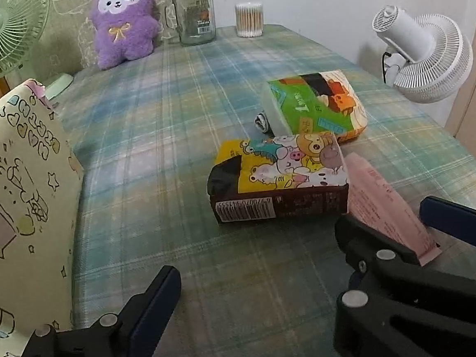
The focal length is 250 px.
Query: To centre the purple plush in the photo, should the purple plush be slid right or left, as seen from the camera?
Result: Right.
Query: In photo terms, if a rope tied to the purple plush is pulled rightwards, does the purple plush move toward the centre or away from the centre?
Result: Toward the centre.
